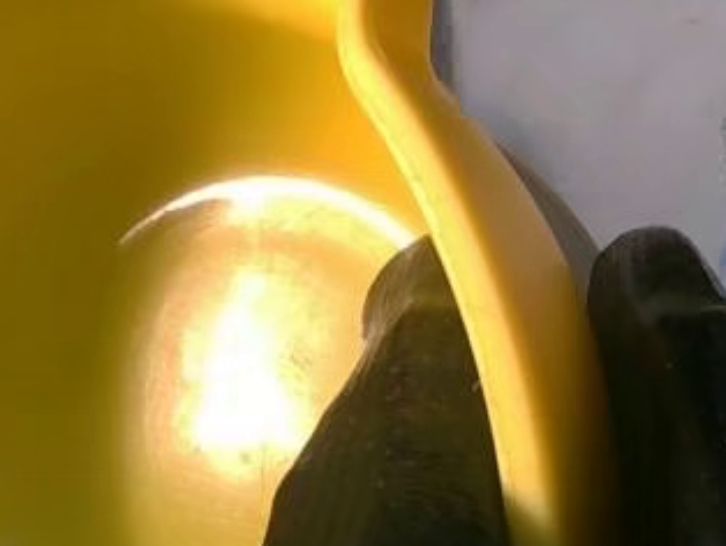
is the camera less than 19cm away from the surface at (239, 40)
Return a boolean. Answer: True
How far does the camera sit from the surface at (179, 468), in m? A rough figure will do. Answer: 0.15m.
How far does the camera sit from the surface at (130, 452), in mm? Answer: 154mm.
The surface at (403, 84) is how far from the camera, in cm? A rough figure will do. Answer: 7cm.
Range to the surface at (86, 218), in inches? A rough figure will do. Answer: 6in.
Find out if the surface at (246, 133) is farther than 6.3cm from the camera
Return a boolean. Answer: True
